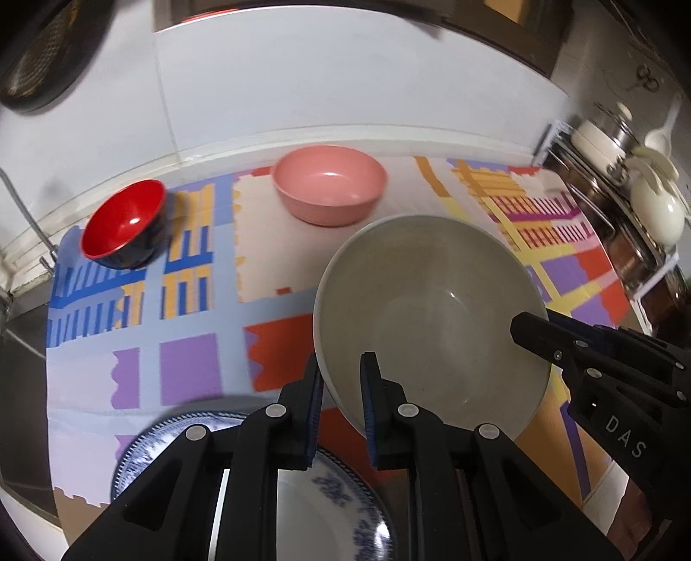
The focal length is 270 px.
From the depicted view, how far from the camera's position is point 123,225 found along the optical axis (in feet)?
0.787

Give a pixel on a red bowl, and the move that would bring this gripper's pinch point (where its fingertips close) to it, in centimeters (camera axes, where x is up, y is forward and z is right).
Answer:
(125, 225), offset (12.0, 11.1, -27.1)

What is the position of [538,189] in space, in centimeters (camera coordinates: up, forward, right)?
(23.1, 43.7, 43.5)

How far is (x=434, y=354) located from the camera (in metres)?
0.158

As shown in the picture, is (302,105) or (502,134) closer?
(302,105)

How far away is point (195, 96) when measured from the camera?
0.222 meters

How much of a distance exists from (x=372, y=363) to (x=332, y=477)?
3.99 inches

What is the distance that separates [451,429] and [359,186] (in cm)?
29.6

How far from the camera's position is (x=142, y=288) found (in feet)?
0.758

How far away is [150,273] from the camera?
0.241 metres

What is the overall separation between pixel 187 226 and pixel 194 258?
0.059m

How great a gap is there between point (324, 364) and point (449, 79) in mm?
441

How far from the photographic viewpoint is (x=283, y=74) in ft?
0.790

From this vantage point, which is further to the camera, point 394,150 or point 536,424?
point 394,150

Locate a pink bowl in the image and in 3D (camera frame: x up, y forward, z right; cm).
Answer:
(330, 185), at (13.5, 31.3, -1.5)

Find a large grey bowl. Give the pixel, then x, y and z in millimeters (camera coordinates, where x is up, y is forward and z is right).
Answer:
(432, 311), at (-12, 168, 59)

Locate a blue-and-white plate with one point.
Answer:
(340,487)

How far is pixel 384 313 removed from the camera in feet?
0.528

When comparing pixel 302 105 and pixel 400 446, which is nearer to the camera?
pixel 400 446

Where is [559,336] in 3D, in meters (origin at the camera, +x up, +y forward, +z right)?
(-0.020, 0.094, 0.104)

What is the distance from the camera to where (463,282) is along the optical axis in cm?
16.1
